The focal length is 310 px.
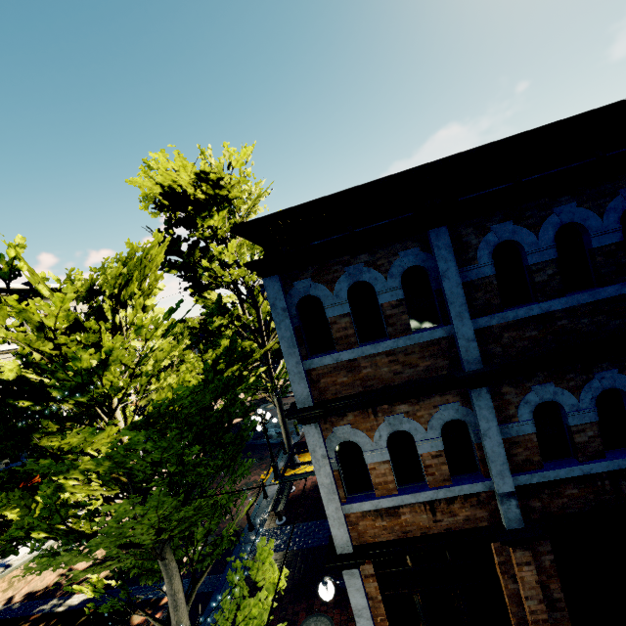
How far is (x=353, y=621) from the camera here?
26.1 feet

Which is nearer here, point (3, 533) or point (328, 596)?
point (3, 533)

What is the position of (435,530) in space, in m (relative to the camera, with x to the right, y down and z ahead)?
(2.24, 3.97, 5.71)

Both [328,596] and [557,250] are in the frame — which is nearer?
[557,250]

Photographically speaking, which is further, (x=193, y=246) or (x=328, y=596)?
(x=193, y=246)

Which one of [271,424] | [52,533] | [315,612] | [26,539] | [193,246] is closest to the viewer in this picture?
[26,539]

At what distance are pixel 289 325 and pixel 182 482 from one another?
3.25m

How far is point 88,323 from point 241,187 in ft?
43.3

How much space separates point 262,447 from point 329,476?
16.3 m

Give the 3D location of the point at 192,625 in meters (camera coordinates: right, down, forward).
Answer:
(-3.54, 9.17, 9.18)

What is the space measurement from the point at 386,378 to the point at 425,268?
207 centimetres

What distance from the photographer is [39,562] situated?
14.4 feet

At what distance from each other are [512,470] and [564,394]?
5.22ft

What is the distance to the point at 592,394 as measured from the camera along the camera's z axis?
5.20 metres

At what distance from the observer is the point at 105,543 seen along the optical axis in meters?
4.79

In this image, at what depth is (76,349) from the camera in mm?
4762

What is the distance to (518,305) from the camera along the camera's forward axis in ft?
17.8

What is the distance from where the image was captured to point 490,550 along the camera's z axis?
573 centimetres

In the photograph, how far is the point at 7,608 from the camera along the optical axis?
12.0m

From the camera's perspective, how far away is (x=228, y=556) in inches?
456

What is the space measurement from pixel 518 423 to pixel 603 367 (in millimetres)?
1615

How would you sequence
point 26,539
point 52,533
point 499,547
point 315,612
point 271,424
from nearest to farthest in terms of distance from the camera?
point 26,539 < point 52,533 < point 499,547 < point 315,612 < point 271,424

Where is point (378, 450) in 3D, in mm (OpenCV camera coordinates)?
(1189, 2513, 5723)
